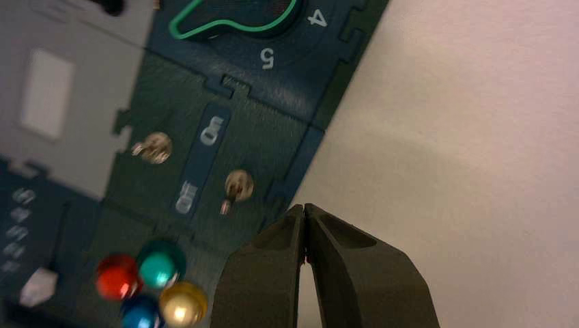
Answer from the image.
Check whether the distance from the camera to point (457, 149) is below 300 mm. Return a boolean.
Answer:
true
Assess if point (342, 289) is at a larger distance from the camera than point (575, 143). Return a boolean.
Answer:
false
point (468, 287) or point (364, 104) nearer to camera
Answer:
The closer one is point (364, 104).
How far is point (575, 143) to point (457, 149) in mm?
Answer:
Looks like 91 mm.
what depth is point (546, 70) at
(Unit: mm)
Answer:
About 221 mm from the camera.
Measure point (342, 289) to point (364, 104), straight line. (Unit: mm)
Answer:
Around 184 mm, point to point.
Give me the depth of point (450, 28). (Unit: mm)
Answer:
About 218 mm.
